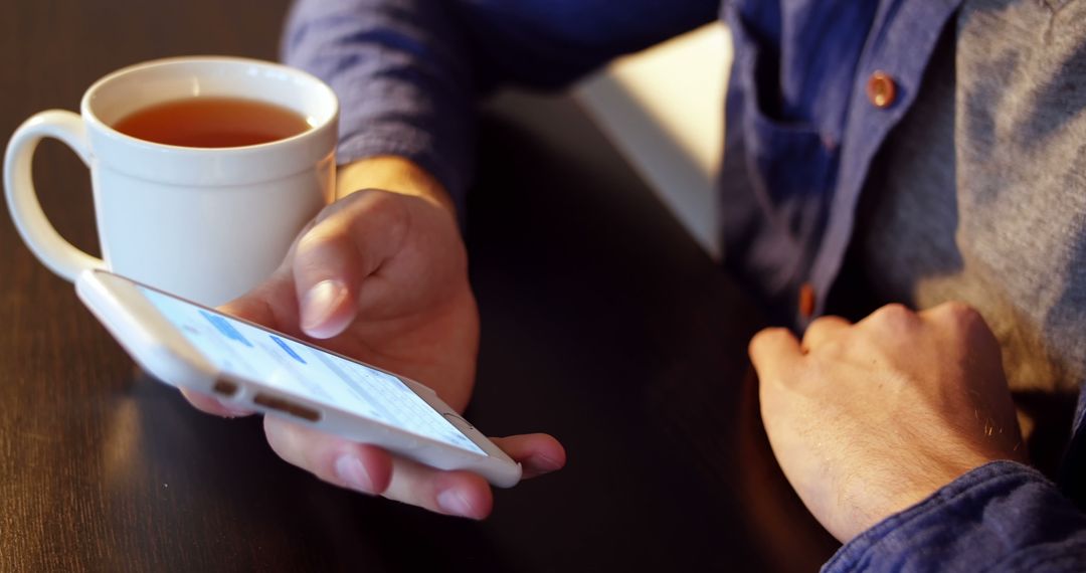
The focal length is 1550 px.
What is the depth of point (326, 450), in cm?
44.8
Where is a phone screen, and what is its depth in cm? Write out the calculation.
Location: (307, 371)
Edges: (137, 287), (483, 452)
Span in the image = √((483 - 137)² + (452 - 287)²) = 383 px
Actual span ≈ 11.2 cm
Depth = focal length · actual span / span in the image = 1550 · 11.2 / 383 = 45.3 cm
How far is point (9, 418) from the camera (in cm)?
51.5
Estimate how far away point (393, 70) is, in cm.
68.0
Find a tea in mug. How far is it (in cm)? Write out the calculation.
Location: (213, 122)
Edges: (113, 126), (309, 124)
Span in the image = √((309 - 113)² + (126 - 124)²) = 196 px
Actual span ≈ 6.8 cm
Depth = focal length · actual span / span in the image = 1550 · 6.8 / 196 = 53.8 cm
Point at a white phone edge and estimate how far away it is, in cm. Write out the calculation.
Location: (295, 409)
Edges: (76, 292), (519, 478)
Span in the image = √((519 - 76)² + (478 - 292)²) = 480 px
Actual span ≈ 13.0 cm
Depth = focal length · actual span / span in the image = 1550 · 13.0 / 480 = 42.0 cm
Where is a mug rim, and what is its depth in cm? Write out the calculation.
Location: (205, 59)
Edges: (79, 104), (338, 104)
Span in the image = 338 - 79 = 259 px
Actual span ≈ 8.7 cm
Depth = focal length · actual span / span in the image = 1550 · 8.7 / 259 = 52.1 cm
